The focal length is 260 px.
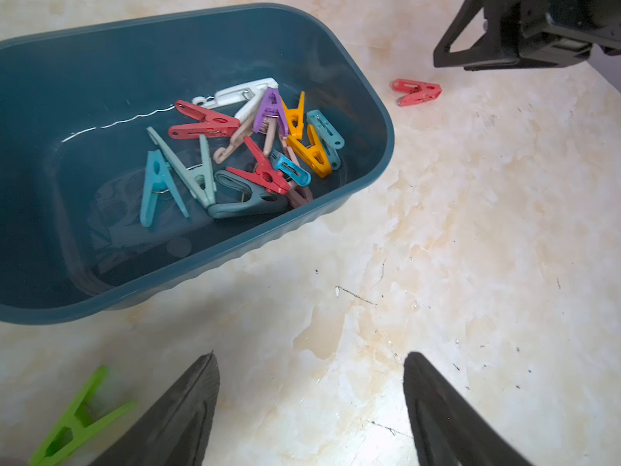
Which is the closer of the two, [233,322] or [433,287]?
[233,322]

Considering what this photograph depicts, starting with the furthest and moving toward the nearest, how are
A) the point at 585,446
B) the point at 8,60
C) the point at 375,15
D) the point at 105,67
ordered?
1. the point at 375,15
2. the point at 585,446
3. the point at 105,67
4. the point at 8,60

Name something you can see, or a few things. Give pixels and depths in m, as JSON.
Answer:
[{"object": "red clothespin", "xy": [417, 91], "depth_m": 0.292}]

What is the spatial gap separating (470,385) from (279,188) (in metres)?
0.198

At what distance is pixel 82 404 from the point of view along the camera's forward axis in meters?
0.144

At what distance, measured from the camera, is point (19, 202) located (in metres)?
0.152

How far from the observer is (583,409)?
213mm

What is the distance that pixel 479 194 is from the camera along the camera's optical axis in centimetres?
26.6

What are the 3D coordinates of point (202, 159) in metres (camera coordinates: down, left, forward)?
(-0.054, 0.084, 0.198)

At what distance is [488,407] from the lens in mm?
198

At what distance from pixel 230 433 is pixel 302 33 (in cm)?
28.0

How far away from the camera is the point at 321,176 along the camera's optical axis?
0.230m

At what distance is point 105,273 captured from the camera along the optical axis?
0.171m

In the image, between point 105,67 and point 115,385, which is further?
point 105,67

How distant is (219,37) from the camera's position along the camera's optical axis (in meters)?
0.200

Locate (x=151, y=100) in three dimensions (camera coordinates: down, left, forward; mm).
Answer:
(-103, 131, 210)

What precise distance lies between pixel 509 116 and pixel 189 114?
1.192 ft

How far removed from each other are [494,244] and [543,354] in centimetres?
9.0
